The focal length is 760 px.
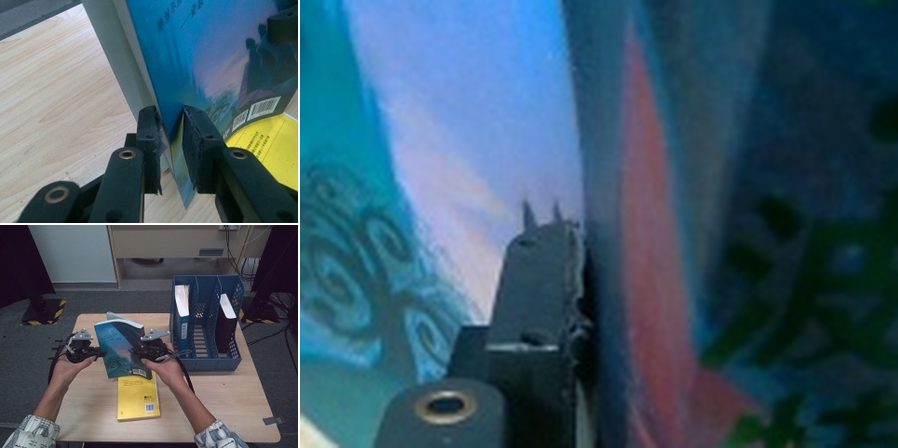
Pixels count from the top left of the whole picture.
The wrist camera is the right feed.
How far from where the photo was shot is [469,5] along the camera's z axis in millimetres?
118

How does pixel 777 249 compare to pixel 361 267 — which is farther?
pixel 361 267

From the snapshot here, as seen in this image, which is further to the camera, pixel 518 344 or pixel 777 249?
pixel 518 344

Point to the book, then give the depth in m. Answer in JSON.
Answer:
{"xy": [826, 169], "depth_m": 0.040}

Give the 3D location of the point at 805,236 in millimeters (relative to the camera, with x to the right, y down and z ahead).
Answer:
(12, 1, 43)

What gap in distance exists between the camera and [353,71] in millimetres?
148

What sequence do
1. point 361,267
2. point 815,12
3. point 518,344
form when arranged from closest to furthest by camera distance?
point 815,12
point 518,344
point 361,267

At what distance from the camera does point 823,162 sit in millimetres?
40

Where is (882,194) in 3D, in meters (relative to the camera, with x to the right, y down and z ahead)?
(0.015, -0.002, 0.041)

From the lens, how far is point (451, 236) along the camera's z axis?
5.82 inches

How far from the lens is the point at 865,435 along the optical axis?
0.181 feet

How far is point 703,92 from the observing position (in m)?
0.043

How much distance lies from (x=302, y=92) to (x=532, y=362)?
11.3 centimetres

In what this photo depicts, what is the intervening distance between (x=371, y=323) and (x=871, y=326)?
0.523 ft

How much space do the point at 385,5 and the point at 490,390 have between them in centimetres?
8.6

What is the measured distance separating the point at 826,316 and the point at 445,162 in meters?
0.104

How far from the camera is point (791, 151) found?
0.039 meters

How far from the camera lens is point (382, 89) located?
0.475 feet
